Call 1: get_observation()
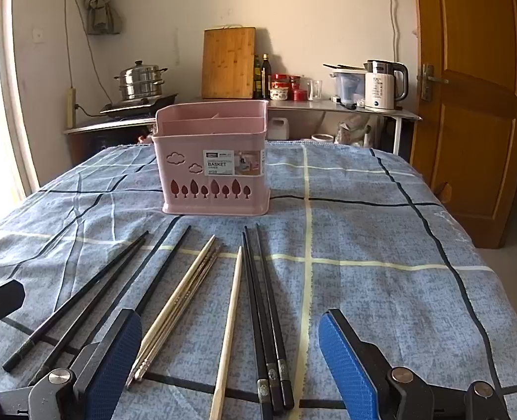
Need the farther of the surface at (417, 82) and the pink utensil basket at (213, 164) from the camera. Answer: I think the surface at (417, 82).
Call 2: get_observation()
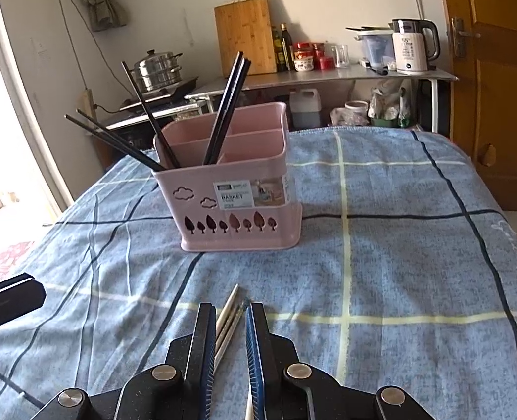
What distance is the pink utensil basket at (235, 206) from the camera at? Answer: Roughly 0.324 meters.
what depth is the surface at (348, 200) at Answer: That's 0.387 meters.
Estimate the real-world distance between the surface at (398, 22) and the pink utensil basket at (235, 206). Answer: Estimated: 1.176 meters.
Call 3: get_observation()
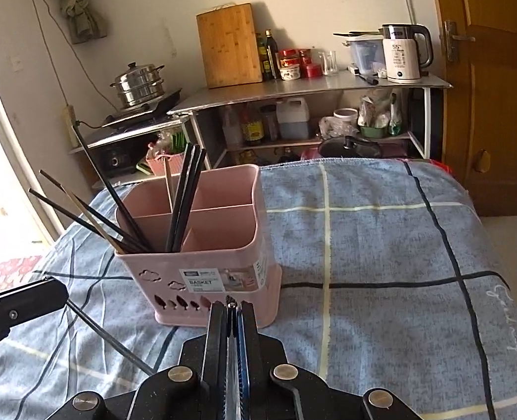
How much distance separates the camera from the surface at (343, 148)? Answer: Close to 1.326 meters.
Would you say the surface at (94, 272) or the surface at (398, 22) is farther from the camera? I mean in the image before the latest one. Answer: The surface at (398, 22) is the farther one.
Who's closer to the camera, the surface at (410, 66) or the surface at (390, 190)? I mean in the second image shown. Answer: The surface at (390, 190) is closest.
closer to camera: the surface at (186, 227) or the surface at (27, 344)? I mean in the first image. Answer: It looks like the surface at (27, 344) is nearer.
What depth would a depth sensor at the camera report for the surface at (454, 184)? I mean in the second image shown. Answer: It's roughly 0.375 meters from the lens.
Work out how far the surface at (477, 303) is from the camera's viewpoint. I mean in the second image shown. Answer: It's about 0.216 meters away.
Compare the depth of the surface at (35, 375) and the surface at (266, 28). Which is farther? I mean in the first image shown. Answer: The surface at (266, 28) is the farther one.
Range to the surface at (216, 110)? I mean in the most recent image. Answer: Roughly 1.540 meters.
